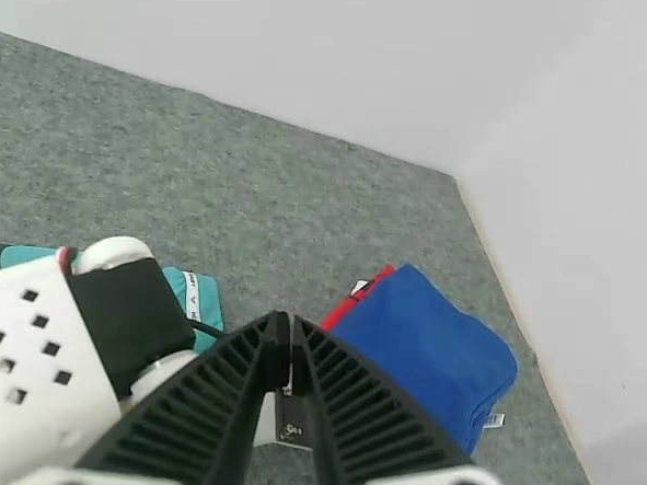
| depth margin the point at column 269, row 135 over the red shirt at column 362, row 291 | 128mm |
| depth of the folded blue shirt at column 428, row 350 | 419mm |
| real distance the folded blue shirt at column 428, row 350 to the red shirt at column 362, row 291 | 84mm |
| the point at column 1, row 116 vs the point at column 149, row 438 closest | the point at column 149, row 438 |
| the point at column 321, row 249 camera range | 517mm |
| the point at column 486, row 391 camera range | 407mm |
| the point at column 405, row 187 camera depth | 666mm |
